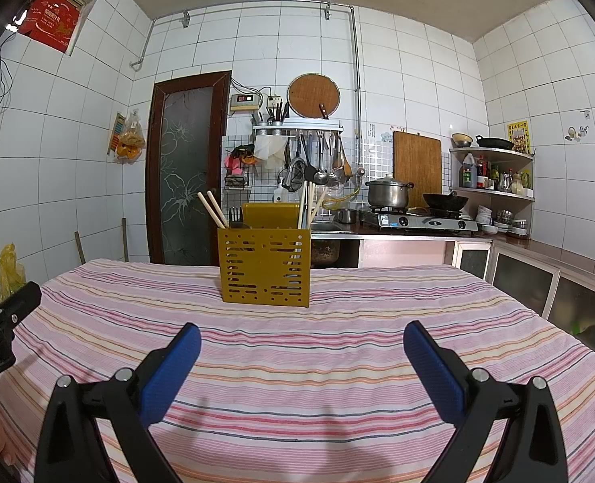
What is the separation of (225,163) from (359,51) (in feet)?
4.510

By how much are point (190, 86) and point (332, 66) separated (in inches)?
42.26

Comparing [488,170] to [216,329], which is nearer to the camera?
[216,329]

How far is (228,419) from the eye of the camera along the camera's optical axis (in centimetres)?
16.6

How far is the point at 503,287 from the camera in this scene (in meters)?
1.098

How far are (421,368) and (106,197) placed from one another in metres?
2.004

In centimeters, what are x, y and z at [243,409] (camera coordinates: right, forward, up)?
(-4.9, 18.0, -14.9)

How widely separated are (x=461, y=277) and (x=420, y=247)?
0.802 m

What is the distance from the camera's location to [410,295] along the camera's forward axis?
424 millimetres

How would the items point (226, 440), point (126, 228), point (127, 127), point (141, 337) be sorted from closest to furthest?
1. point (226, 440)
2. point (141, 337)
3. point (127, 127)
4. point (126, 228)

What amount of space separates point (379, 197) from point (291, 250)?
108.0 cm

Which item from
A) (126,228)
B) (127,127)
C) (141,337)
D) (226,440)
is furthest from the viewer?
(126,228)

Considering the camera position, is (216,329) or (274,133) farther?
(274,133)

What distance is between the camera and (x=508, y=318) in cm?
27.8

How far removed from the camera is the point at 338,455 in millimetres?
132

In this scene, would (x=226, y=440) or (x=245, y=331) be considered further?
(x=245, y=331)

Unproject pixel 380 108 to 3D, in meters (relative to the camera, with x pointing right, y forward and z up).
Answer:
(0.608, 1.584, 0.994)

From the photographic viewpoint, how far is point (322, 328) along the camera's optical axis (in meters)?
0.324

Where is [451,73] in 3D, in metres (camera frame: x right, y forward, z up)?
(1.388, 1.526, 1.553)

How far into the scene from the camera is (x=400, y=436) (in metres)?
0.142

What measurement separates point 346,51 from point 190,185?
1.581 m

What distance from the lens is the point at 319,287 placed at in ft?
1.538

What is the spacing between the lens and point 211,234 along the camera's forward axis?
5.665ft
